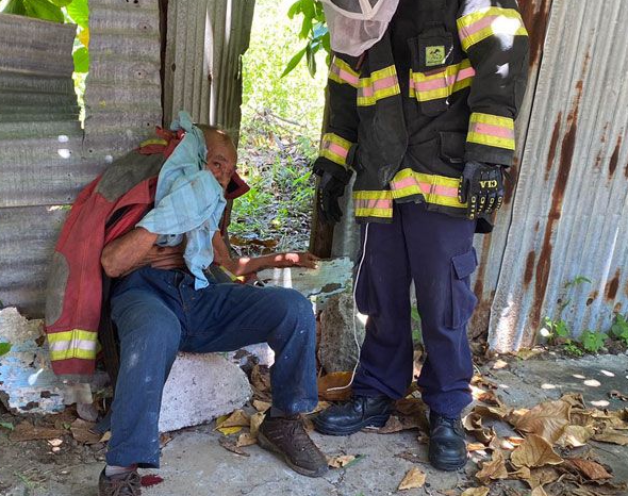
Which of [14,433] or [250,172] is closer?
[14,433]

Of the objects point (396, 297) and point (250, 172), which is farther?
point (250, 172)

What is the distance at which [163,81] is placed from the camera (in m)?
3.13

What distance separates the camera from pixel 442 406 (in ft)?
9.69

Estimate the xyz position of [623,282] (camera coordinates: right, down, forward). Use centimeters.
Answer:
(173, 19, 408)

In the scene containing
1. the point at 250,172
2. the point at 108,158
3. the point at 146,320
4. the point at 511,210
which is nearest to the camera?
the point at 146,320

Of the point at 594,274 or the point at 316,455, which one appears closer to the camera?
the point at 316,455

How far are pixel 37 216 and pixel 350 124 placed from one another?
1414 mm

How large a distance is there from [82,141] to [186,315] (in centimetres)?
92

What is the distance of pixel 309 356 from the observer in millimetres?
2752

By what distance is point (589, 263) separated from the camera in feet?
13.0

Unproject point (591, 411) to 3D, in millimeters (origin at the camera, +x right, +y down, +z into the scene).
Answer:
(1264, 745, 3331)

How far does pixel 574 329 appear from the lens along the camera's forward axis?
13.4ft

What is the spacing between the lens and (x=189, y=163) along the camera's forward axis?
8.74 feet

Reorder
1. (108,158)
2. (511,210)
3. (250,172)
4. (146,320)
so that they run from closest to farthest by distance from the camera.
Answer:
1. (146,320)
2. (108,158)
3. (511,210)
4. (250,172)

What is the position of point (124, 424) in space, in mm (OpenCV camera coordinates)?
(-626, 580, 2319)

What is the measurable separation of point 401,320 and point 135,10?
174 centimetres

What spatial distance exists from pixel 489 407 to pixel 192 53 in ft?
6.86

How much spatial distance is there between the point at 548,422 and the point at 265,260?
142cm

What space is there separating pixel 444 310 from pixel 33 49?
2062 millimetres

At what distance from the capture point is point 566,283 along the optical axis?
12.9ft

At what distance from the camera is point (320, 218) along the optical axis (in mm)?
3651

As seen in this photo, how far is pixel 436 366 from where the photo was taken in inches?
116
